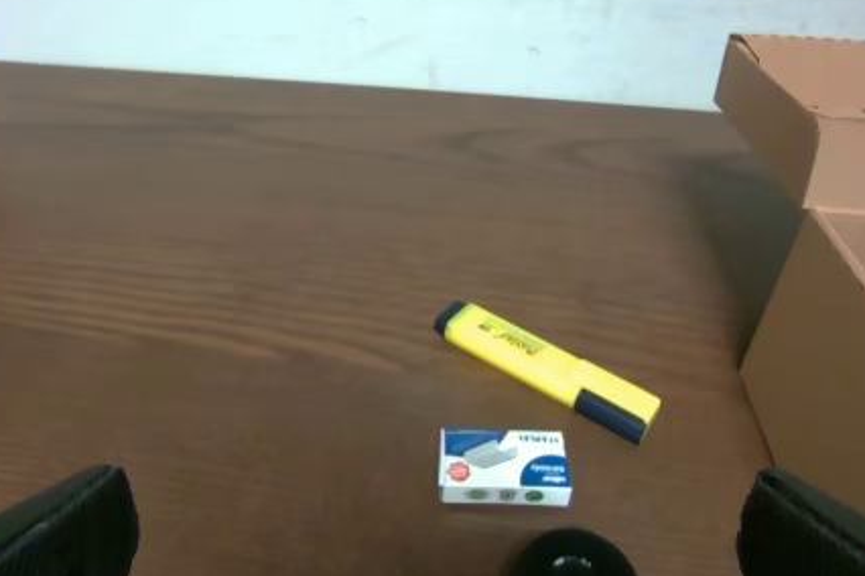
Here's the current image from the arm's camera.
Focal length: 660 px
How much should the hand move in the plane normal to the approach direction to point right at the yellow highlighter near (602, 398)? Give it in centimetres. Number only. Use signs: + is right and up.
7.7, -11.2
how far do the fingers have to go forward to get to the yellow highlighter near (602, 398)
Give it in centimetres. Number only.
17.4
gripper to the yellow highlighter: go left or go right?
right
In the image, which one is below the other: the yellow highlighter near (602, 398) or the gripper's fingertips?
the gripper's fingertips
